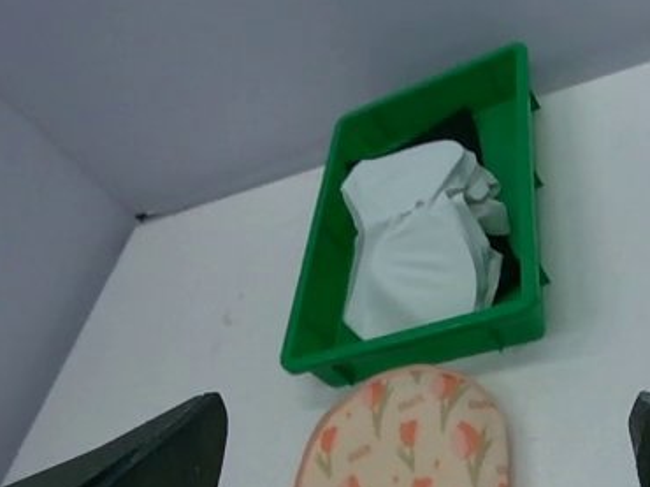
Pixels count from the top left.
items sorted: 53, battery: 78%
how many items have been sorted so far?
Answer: 53 items
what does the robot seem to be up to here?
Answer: probably handling folded cloth
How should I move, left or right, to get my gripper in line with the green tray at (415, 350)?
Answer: Left.
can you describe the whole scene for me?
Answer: a green plastic bin sits on a white surface near a plain wall, with white and black fabric inside it. in front of it is a rounded pinkish item with a tulip print. dark gripper fingers poke in from the lower left and the right edge.
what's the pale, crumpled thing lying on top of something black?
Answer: a piece of white fabric
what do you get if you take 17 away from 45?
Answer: 28
